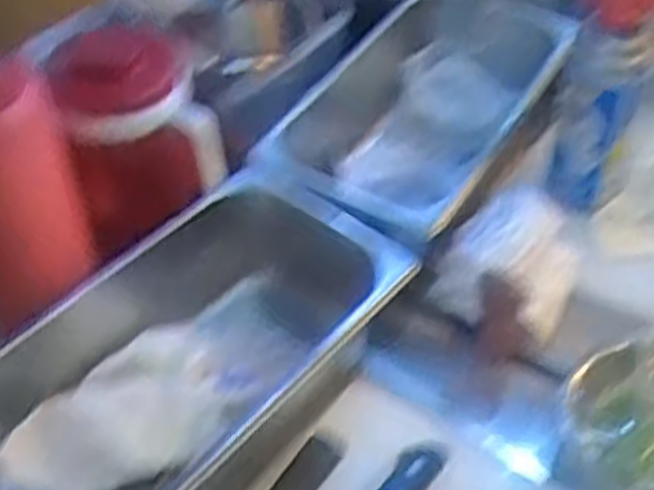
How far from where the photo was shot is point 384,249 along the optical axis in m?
0.75

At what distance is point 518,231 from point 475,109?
325mm

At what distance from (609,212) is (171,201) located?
0.39m

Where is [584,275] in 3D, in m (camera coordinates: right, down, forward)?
(0.223, 0.028, 0.802)

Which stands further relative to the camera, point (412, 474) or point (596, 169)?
point (596, 169)

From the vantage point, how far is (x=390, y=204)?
2.606ft

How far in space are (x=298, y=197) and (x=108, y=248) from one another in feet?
0.65

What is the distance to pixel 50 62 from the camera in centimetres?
74.8

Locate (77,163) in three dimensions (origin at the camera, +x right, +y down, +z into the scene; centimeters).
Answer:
(-21.2, -7.1, 84.5)

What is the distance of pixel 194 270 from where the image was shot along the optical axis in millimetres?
868

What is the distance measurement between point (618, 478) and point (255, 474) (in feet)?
0.87

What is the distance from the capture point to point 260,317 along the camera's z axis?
0.83m

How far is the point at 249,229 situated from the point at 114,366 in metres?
0.15

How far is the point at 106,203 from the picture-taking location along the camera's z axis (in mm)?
859

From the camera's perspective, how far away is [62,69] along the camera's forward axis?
0.76 meters

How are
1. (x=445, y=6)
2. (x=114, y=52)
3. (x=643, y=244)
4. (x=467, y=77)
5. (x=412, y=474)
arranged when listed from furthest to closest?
(x=445, y=6) > (x=467, y=77) > (x=643, y=244) > (x=114, y=52) > (x=412, y=474)

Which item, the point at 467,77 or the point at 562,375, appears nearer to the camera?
the point at 562,375

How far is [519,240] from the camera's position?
2.516 ft

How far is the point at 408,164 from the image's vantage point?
39.22 inches

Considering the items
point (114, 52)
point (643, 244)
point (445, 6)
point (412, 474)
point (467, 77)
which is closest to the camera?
point (412, 474)

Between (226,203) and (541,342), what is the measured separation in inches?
11.38

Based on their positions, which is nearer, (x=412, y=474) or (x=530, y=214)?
(x=412, y=474)

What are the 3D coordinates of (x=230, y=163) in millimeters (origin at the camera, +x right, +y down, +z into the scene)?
(-82, -71, 832)
